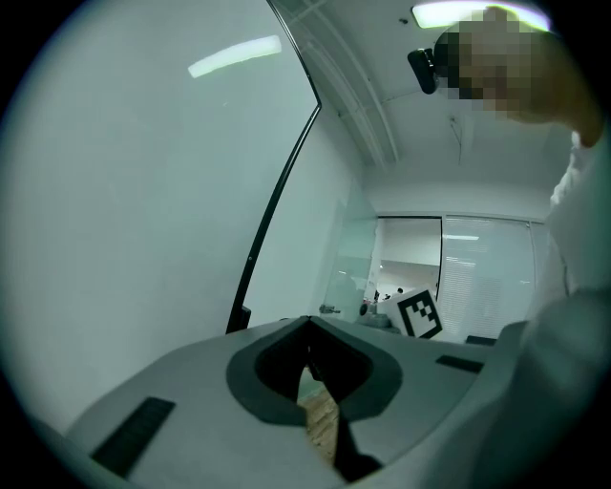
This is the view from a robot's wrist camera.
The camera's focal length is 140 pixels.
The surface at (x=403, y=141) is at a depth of 1.77 meters.
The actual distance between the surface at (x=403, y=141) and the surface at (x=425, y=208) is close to 1.15 meters.
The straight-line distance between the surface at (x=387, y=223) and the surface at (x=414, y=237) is 0.68 meters.
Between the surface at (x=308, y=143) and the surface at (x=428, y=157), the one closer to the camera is the surface at (x=308, y=143).
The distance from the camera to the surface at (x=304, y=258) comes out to 1.27 meters.
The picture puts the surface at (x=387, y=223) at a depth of 3.05 meters.
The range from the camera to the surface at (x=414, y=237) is 2.66 meters.
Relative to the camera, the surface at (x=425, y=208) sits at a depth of 1.73 meters.
